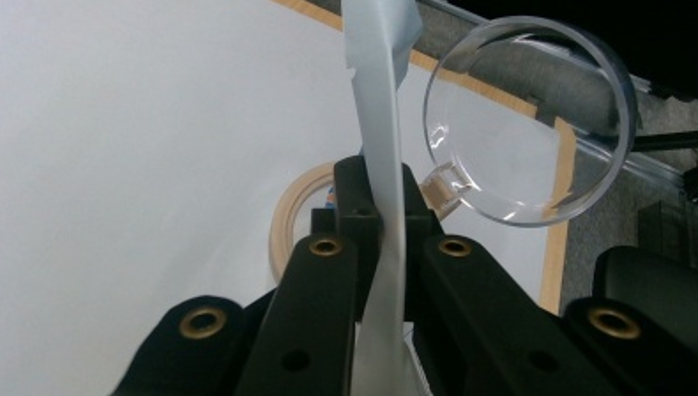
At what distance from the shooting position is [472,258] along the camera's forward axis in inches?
2.97

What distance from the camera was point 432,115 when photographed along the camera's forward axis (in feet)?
0.562

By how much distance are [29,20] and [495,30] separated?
345 mm

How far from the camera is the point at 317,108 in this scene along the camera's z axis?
0.314 metres

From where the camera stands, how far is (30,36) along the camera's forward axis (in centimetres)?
28.5

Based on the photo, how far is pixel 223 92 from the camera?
30.1 centimetres

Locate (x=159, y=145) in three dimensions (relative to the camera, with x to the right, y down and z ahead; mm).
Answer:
(-136, -37, 272)

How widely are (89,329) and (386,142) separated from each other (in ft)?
0.721

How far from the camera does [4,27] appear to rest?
28.3cm

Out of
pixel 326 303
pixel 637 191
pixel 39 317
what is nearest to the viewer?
pixel 326 303

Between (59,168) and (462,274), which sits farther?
(59,168)

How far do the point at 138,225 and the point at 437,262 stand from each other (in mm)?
231

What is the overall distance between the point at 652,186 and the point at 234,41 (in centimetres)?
148.9

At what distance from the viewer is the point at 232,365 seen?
54mm

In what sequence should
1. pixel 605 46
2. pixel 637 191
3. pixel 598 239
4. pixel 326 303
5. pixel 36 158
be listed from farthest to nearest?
pixel 637 191 > pixel 598 239 > pixel 36 158 > pixel 605 46 > pixel 326 303

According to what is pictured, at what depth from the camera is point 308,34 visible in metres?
0.346

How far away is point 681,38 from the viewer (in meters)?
1.117

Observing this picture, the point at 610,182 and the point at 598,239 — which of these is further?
the point at 598,239

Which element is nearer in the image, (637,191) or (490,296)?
(490,296)

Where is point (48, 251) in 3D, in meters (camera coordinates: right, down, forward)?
(-0.183, 0.033, 0.228)

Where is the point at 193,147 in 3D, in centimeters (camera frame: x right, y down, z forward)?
(-11.3, -3.7, 27.7)

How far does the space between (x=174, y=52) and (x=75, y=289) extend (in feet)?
0.632

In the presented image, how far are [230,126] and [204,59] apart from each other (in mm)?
68
